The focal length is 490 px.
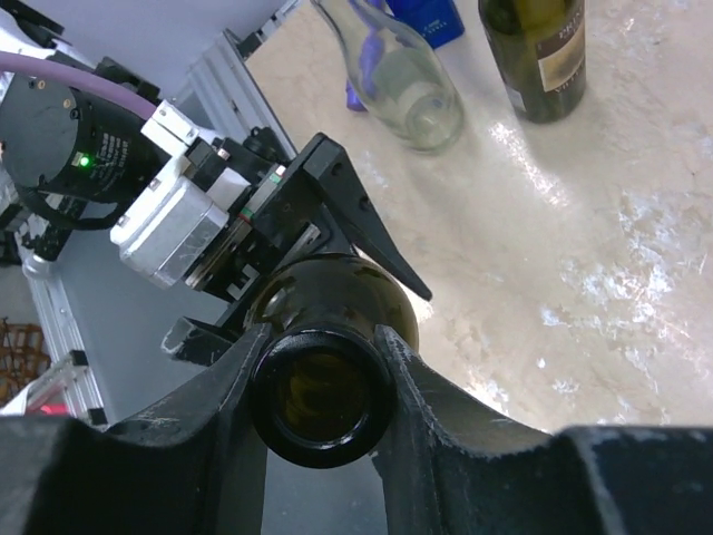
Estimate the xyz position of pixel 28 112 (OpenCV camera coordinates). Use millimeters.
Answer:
(-164, -78, 231)

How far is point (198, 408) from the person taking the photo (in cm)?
8.3

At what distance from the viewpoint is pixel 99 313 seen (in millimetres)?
799

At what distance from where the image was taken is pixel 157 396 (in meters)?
0.720

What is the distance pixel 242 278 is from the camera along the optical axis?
0.944ft

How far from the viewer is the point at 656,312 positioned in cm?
47.1

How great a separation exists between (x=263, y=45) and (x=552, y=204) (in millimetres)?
481

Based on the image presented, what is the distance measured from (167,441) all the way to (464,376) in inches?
21.12

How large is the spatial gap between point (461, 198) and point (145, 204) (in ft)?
1.411

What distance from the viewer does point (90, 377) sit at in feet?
2.590

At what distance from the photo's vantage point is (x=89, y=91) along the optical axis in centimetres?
23.2

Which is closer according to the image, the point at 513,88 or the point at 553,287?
the point at 513,88

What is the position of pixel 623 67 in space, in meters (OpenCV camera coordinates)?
(0.272, -0.204, 0.509)

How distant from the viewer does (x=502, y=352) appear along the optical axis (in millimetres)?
525

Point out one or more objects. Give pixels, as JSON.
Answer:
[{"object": "clear glass bottle", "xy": [397, 73]}]

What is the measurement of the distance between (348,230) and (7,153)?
185 mm

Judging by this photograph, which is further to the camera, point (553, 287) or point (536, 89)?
point (553, 287)

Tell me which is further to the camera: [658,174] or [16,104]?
[658,174]
